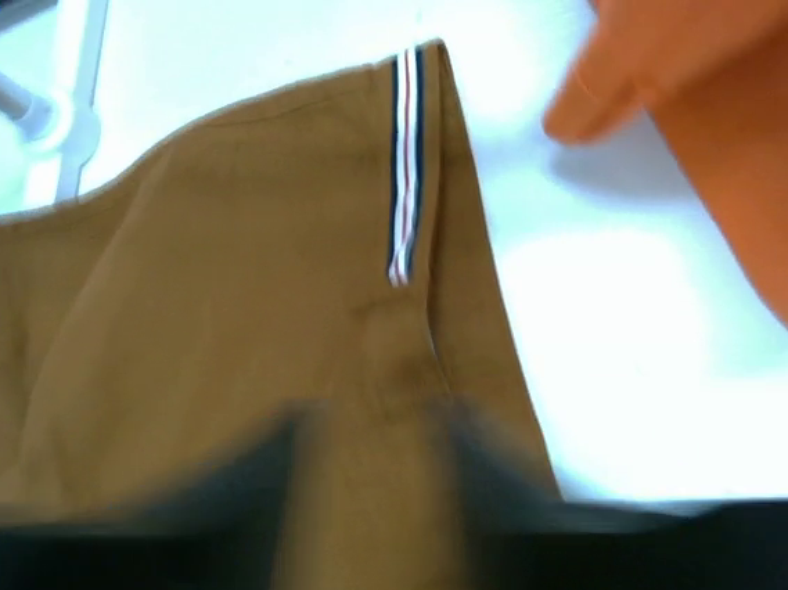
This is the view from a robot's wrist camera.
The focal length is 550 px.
Could you check if the orange garment at (731, 76) is to the left or right of the cloth at (292, 249) in this image? -> right
moving the gripper 9 centimetres forward: do the fingertips end up past the orange garment at (731, 76)? Yes or no? -> no
Assuming the orange garment at (731, 76) stays put, should the cloth at (292, 249) be carried down or up in the picture to reach it? -> up
